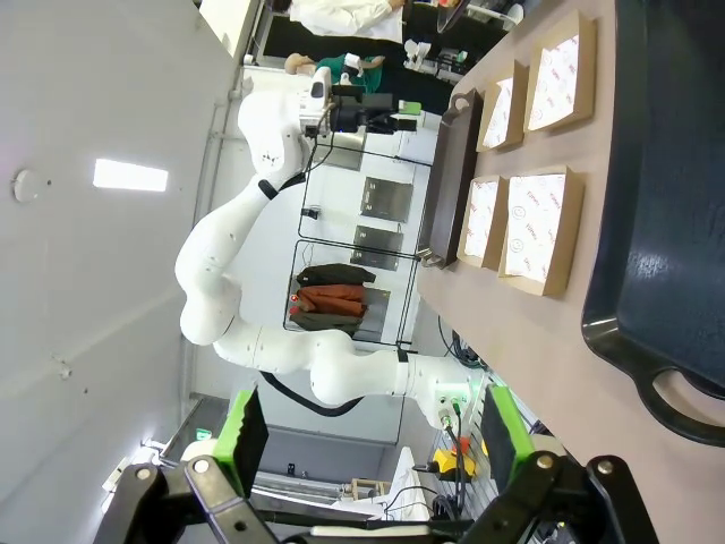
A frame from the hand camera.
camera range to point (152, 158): 2.81 m
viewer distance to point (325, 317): 4.02 m
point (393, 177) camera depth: 4.35 m
